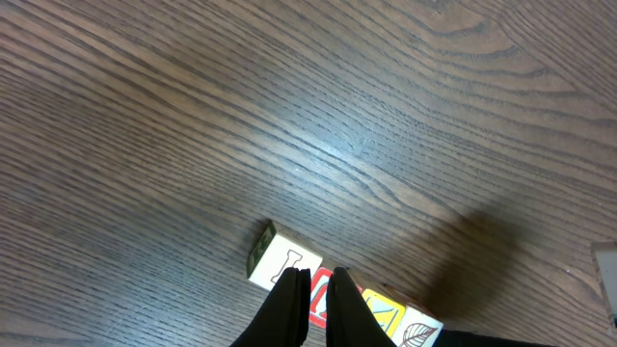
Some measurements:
Question: From the camera's viewpoint, is the spot at <262, 77> closer in than the spot at <575, 320>? (yes/no)
Answer: Yes.

Question: Which one is more in the foreground, the spot at <418, 13> or the spot at <539, 322>?
Answer: spot at <418, 13>

Question: Tell me the distance between the camera and the spot at <429, 253>. I need it in inches. Leave out the unit.
Answer: 9

Question: So how far is the spot at <418, 13> from the spot at <204, 327> (inches)? Leave out the unit.
Answer: 9

